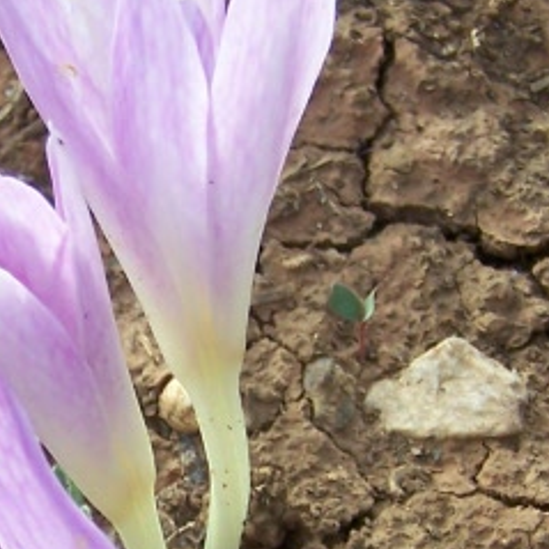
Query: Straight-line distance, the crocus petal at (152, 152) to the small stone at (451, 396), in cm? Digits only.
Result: 8.0
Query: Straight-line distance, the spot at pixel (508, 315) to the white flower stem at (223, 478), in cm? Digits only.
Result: 6.3
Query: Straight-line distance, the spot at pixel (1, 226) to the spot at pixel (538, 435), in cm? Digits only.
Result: 9.9
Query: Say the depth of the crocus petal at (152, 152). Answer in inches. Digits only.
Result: 9.9
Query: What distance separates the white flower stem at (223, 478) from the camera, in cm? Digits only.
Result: 28.1
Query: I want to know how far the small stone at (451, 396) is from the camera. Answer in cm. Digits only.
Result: 31.4
